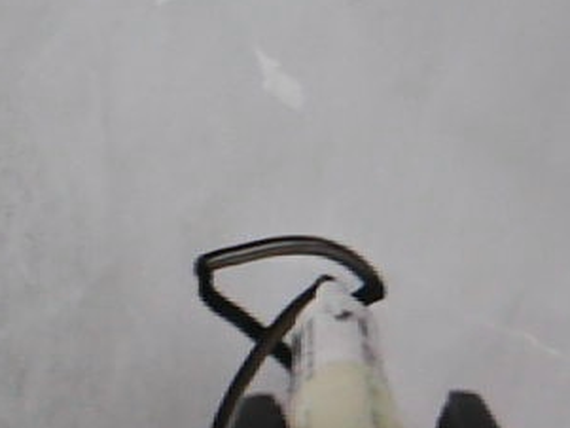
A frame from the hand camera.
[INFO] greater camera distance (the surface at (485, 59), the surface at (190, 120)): surface at (190, 120)
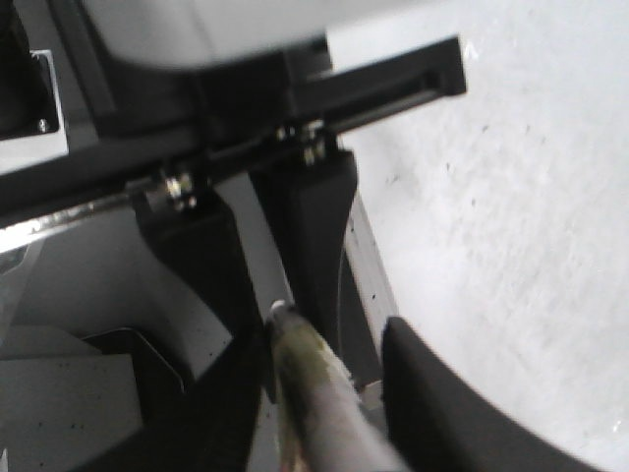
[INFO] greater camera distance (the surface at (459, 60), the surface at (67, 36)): surface at (459, 60)
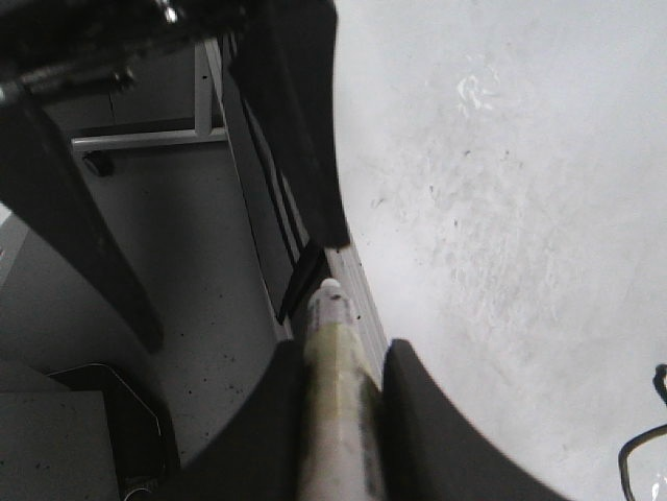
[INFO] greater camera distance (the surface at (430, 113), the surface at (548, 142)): surface at (430, 113)
